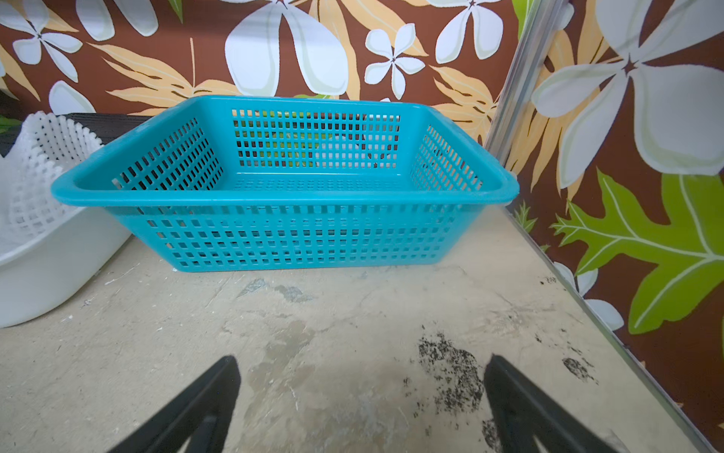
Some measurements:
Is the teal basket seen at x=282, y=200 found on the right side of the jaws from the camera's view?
No.
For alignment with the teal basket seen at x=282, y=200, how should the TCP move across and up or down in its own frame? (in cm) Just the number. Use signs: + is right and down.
-6, -2
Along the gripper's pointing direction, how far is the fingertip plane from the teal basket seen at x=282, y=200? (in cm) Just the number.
11
